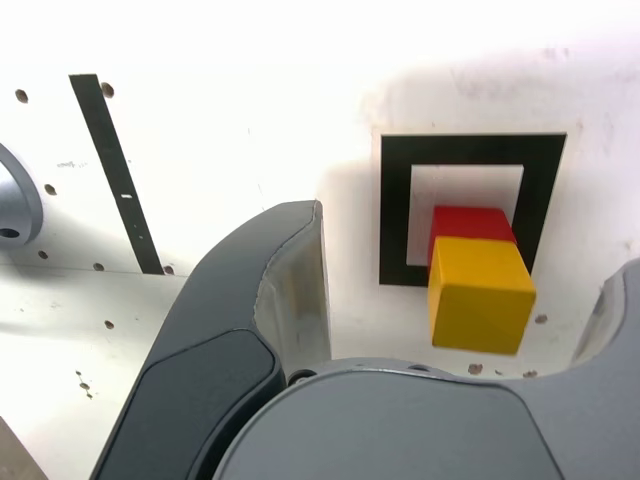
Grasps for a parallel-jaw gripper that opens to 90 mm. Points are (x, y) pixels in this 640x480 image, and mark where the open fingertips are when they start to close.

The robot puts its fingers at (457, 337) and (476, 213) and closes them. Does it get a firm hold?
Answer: Yes

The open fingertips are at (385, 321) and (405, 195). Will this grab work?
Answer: No

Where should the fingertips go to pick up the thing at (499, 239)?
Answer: [[409, 278], [537, 285]]

